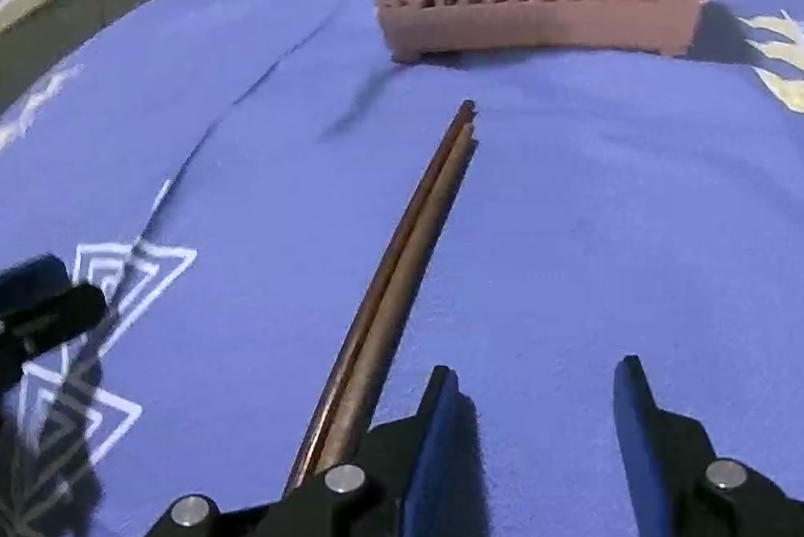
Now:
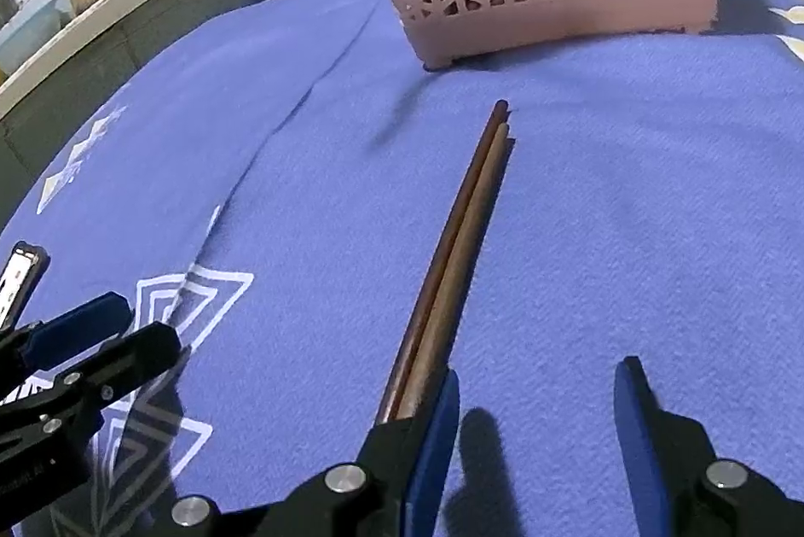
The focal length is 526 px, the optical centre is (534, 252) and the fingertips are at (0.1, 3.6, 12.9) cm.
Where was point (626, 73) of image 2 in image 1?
[597, 88]
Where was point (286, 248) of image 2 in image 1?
[232, 229]
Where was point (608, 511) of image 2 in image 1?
[574, 515]
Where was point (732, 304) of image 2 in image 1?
[693, 324]
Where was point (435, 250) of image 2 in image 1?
[387, 246]
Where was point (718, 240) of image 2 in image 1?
[681, 262]
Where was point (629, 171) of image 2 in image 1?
[595, 185]
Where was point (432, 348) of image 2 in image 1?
[378, 347]
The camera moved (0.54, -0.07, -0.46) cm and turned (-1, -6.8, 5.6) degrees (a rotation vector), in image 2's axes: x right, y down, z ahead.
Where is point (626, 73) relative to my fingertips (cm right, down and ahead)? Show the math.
In image 1: (597, 88)
Lens distortion: too large to triangulate
Depth by eye ≈ 21.3 cm
Right of the camera ≈ 3.9 cm
Down from the camera ≈ -7.6 cm
Offset = (right, down, depth) − fingertips = (3.9, -7.6, 21.3) − (0.1, 3.6, 12.9) = (3.8, -11.2, 8.4) cm
Between the fingers? no
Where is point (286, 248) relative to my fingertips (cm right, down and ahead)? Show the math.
In image 1: (232, 229)
Lens distortion: too large to triangulate
Depth by eye ≈ 19.0 cm
Right of the camera ≈ -9.7 cm
Down from the camera ≈ -0.2 cm
Offset = (right, down, depth) − fingertips = (-9.7, -0.2, 19.0) − (0.1, 3.6, 12.9) = (-9.8, -3.8, 6.1) cm
Between the fingers? no
